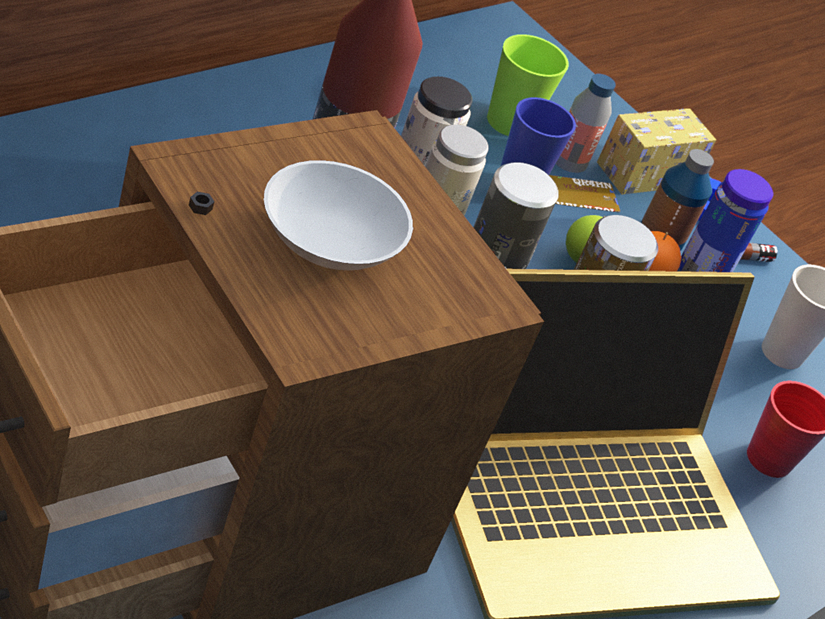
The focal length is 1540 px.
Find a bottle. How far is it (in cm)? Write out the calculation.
Location: (681, 197)
Endpoints: (662, 232), (705, 152)
Apparent size = sqrt((705 - 662)^2 + (232 - 152)^2) = 91 px
Physical size: about 10.8 cm
Depth = focal length * physical size / apparent size = 1540 * 10.8 / 91 = 182.8 cm
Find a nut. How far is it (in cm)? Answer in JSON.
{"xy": [203, 200], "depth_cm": 117.4}
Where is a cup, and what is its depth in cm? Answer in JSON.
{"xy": [798, 319], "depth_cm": 170.1}
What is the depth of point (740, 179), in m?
1.746
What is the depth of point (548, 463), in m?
1.527
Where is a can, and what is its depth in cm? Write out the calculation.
Location: (516, 213)
Endpoints: (483, 201), (544, 227)
Apparent size = sqrt((544 - 483)^2 + (227 - 201)^2) = 66 px
Physical size: about 7.2 cm
Depth = focal length * physical size / apparent size = 1540 * 7.2 / 66 = 168.0 cm
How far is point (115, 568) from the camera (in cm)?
129.0
